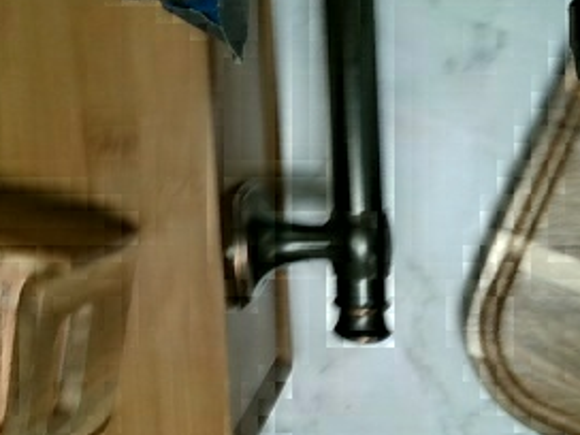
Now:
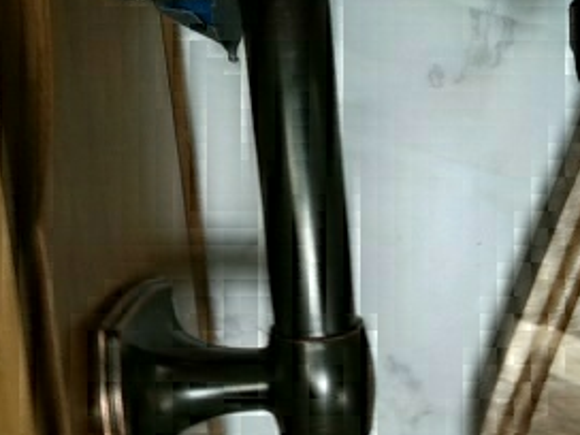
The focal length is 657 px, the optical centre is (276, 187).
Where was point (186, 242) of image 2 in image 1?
[267, 169]
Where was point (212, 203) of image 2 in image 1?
[290, 148]
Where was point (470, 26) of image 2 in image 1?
[474, 34]
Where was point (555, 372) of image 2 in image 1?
[523, 269]
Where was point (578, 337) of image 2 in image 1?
[540, 246]
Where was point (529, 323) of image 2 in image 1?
[506, 233]
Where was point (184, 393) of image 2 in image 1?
[282, 244]
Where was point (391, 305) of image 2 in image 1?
[411, 224]
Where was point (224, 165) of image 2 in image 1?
[301, 122]
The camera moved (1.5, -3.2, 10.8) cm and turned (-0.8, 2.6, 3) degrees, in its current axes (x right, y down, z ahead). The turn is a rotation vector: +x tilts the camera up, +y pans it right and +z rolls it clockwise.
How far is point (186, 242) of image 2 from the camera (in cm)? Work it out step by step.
Match in image 1: (267, 169)
Lens distortion: small
Without the rotation = (267, 169) rotated by (0.8, -2.6, -3) degrees = (236, 161)
Disparity in y = 161 − 242 = -81 px
Pixels from centre = 161 − 187 = -26 px
Depth = (focal length × move down − pixels from centre × move ahead) ÷ disparity = (657 × (-3.2) − (-26) × 10.8) ÷ (-81) = (-2102.4 − (-280.8)) ÷ (-81) = -1821.6 ÷ (-81) = 22.5 cm
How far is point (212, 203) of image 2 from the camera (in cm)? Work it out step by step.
Match in image 1: (290, 148)
Lens distortion: small
Without the rotation = (290, 148) rotated by (0.8, -2.6, -3) degrees = (258, 139)
Disparity in y = 139 − 203 = -64 px
Pixels from centre = 139 − 187 = -48 px
Depth = (focal length × move down − pixels from centre × move ahead) ÷ disparity = (657 × (-3.2) − (-48) × 10.8) ÷ (-64) = (-2102.4 − (-518.4)) ÷ (-64) = -1584 ÷ (-64) = 24.8 cm
